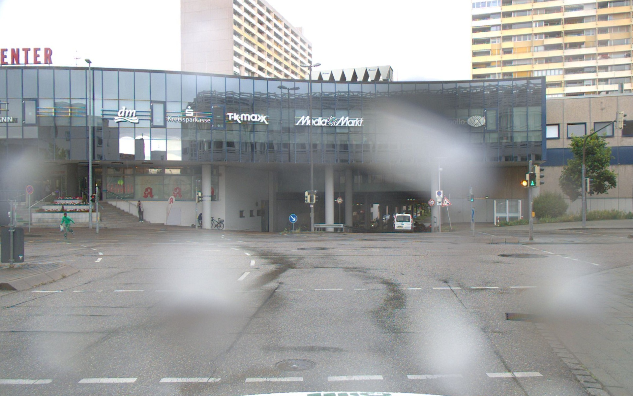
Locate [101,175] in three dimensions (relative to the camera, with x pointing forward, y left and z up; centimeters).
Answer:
(4935, 2040, 169)

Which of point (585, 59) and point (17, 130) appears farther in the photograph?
point (17, 130)

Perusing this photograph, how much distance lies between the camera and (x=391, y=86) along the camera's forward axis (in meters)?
47.7

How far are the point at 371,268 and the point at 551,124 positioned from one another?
46478 mm

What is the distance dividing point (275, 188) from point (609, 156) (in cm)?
3348

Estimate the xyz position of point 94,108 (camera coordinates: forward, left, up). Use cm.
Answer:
(4192, 1790, 646)

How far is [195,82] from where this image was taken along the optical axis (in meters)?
43.7

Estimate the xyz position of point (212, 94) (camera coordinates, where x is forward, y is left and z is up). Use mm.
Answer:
(44187, 9089, 7935)

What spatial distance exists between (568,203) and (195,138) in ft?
106

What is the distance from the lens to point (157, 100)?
42852mm

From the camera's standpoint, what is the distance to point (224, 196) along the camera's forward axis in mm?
49623

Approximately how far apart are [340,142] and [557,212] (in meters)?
19.5

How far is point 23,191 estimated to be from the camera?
45241 millimetres

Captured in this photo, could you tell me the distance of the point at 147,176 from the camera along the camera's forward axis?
1871 inches

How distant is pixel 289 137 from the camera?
46.3 m

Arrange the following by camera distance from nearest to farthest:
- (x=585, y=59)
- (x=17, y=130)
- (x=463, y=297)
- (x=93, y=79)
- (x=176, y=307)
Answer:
1. (x=585, y=59)
2. (x=176, y=307)
3. (x=463, y=297)
4. (x=17, y=130)
5. (x=93, y=79)

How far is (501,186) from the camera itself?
53.9 metres

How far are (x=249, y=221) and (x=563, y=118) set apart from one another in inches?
1289

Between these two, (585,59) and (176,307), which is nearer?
(585,59)

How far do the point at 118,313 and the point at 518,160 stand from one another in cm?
4423

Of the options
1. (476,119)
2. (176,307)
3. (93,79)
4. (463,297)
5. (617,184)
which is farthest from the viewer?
(617,184)

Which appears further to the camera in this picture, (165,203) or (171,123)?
(165,203)

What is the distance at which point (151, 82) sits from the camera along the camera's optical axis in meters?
42.7
